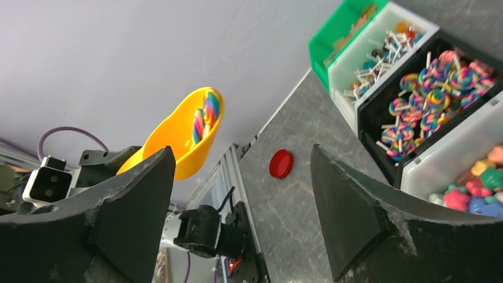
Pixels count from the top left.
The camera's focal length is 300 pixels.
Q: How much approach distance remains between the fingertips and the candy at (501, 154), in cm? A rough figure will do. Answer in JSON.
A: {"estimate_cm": 8}
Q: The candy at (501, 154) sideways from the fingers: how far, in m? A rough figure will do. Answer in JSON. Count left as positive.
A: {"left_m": -0.27}
